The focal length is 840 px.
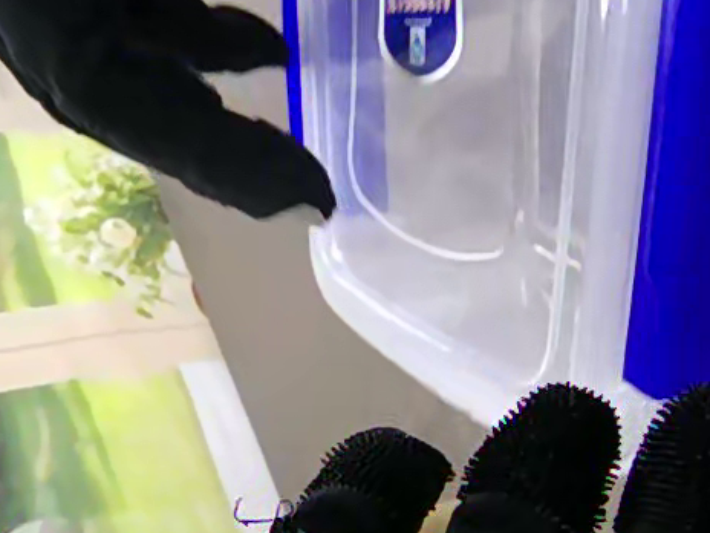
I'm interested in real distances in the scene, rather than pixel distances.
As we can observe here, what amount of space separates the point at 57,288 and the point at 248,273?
0.200 metres

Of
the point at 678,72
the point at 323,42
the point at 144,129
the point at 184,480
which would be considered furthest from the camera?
the point at 184,480

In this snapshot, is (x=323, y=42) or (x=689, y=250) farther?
(x=323, y=42)

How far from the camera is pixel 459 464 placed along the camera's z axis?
0.338m

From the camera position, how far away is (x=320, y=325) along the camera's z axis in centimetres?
44.4

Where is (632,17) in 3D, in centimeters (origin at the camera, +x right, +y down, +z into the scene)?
(4.4, -4.0, 14.3)

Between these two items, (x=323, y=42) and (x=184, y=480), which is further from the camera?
(x=184, y=480)

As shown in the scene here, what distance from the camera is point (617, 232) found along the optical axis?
0.156 meters

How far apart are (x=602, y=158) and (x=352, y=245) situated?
10.9cm

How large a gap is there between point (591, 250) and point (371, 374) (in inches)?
9.69

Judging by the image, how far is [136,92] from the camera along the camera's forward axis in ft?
0.523

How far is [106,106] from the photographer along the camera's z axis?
159 millimetres

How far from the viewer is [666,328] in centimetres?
15.6

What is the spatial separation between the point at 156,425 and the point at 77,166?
284 millimetres

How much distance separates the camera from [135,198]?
73.9 centimetres

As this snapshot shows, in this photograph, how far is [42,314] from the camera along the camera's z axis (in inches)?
24.50

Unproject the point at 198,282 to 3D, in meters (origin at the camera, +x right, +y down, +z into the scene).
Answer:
(-0.124, 0.013, 0.650)

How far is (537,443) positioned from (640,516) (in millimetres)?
17

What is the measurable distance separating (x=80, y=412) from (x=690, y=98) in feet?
1.682

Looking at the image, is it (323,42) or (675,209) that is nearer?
(675,209)

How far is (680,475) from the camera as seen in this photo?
10.9 cm

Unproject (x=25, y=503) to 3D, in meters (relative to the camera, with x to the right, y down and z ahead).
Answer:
(-0.212, 0.151, 0.511)

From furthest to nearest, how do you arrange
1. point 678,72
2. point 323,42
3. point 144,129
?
point 323,42
point 144,129
point 678,72
